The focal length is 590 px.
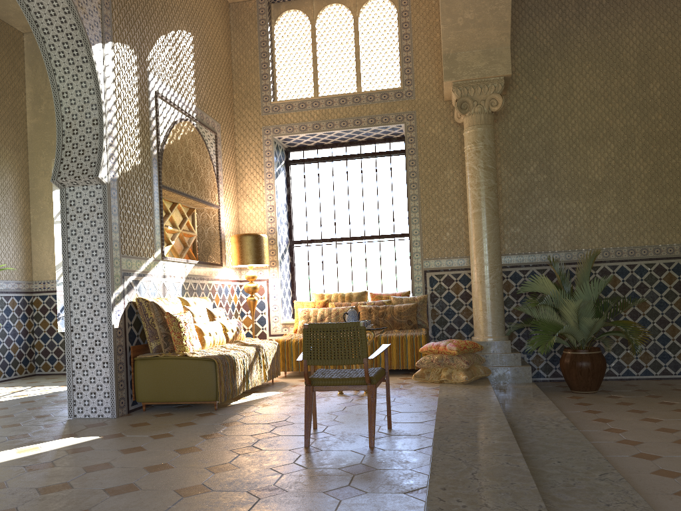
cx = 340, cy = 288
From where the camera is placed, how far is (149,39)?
30.2 feet

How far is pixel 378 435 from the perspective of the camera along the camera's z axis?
6.11 meters

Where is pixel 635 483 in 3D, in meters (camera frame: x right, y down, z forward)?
(2.69, 1.78, 5.37)

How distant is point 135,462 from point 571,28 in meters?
11.1

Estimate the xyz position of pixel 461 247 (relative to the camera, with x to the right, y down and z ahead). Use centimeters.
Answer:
(243, -83, 1186)

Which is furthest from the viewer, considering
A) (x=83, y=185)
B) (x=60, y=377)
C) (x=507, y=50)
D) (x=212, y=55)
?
(x=60, y=377)

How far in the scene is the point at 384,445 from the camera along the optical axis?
5.68m

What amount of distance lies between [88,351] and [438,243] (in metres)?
6.97

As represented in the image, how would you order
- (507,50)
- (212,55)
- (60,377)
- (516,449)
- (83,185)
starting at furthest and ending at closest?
(60,377) → (212,55) → (507,50) → (83,185) → (516,449)

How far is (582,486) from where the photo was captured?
4.81 metres

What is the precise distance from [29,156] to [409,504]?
13156mm

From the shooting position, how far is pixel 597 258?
11372 millimetres

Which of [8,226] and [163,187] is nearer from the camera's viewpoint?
[163,187]

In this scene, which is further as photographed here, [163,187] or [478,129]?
[478,129]

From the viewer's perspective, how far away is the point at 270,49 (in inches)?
501

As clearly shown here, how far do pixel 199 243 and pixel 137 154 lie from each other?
2834 mm

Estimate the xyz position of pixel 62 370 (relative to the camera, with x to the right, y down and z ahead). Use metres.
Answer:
(-6.37, 1.87, 13.48)

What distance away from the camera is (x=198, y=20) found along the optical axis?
1113 centimetres

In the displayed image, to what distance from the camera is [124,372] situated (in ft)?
26.4

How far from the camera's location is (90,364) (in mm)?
7824

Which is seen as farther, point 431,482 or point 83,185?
point 83,185

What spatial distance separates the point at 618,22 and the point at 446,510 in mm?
10991

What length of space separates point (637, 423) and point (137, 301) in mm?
6962
